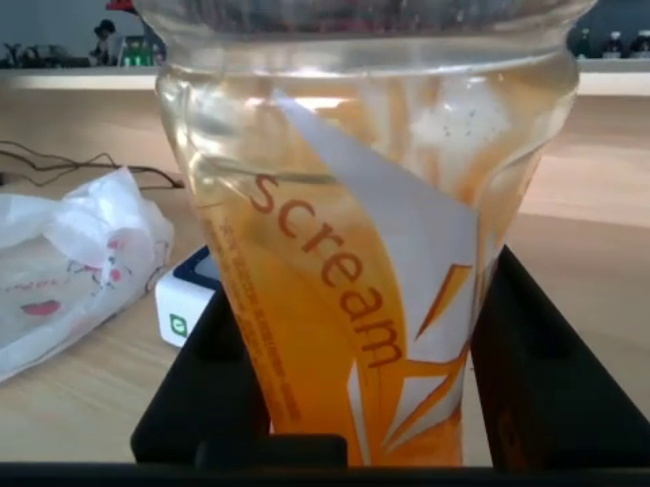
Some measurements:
- depth order the spot at (60,410) vs the spot at (611,233) - farther: The spot at (611,233)
- the spot at (534,352) depth value: 80 mm
- measured depth of the spot at (566,356): 77 mm
